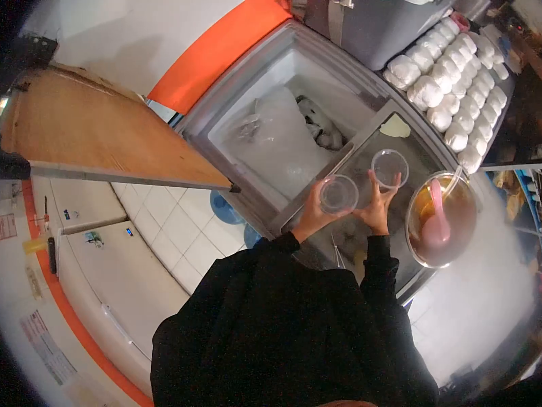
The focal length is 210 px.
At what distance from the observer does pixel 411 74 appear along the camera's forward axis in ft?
1.193

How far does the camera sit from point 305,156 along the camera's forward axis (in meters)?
0.770

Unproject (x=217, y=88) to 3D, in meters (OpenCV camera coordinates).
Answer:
(-0.172, -0.350, 0.558)

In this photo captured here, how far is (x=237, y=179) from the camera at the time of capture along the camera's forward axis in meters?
0.595

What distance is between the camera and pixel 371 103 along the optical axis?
49.4 centimetres

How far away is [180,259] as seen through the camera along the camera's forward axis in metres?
1.570

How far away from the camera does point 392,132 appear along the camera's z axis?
1.534 feet

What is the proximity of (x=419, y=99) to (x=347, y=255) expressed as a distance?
26.81 inches

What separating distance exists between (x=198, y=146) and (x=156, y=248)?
55.18 inches

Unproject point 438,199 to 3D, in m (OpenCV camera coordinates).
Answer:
(0.417, -0.008, 0.400)

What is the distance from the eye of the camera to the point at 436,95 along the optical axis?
0.356 m

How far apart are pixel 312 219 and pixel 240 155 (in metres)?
0.367

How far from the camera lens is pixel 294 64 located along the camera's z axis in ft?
2.187

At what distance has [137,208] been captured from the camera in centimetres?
164.5

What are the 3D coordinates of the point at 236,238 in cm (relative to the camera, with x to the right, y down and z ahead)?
(-27.2, 26.8, 158.7)
